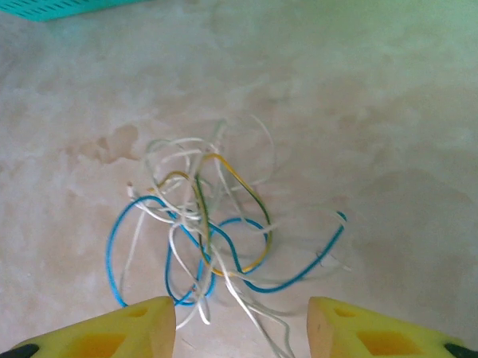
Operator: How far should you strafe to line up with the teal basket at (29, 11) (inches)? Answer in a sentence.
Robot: The arm's lateral step to align the jaws with the teal basket at (29, 11) is 6.9 inches left.
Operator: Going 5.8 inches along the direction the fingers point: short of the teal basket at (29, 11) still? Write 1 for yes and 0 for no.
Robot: 1
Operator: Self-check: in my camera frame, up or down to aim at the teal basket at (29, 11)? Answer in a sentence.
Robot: Seen from the hand camera, aiming at the teal basket at (29, 11) calls for a shift up.
